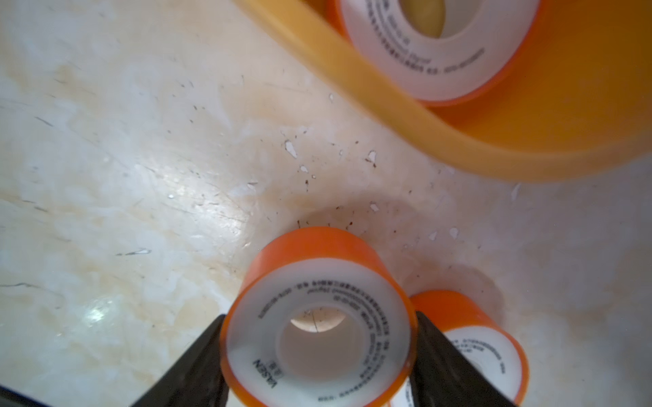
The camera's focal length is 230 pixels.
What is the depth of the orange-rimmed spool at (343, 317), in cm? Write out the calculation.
Real size ≈ 7.2 cm
Edges: (227, 317), (415, 317)
Size in pixels = 415 − 227 = 188 px
Distance = focal length × real size / size in pixels = 230 × 7.2 / 188 = 8.8 cm
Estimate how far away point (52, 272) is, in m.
0.113
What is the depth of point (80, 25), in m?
0.092
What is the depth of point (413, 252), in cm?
12.4
